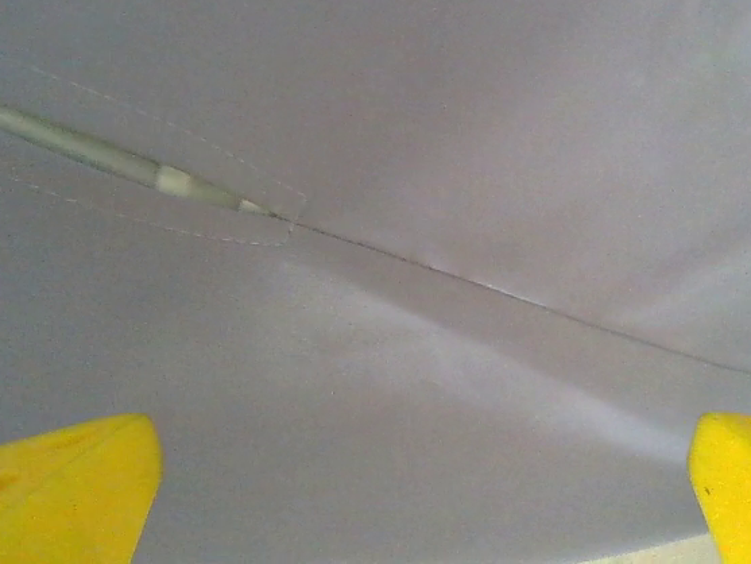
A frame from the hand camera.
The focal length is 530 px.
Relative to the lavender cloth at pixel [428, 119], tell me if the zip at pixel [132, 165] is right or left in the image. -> left
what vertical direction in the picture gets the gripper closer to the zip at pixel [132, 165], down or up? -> up
